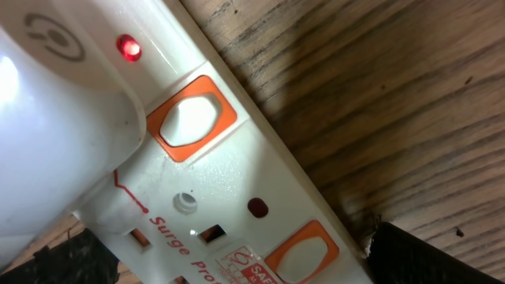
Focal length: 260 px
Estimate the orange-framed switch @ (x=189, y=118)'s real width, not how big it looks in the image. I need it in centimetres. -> 1.5
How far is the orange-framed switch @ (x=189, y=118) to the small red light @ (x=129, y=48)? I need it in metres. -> 0.023
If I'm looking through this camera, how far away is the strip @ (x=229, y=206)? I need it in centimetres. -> 7.6
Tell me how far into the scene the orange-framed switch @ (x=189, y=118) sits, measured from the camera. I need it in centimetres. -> 6.9
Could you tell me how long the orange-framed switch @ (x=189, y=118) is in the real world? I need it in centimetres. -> 2.2
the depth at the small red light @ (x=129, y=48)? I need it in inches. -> 2.5
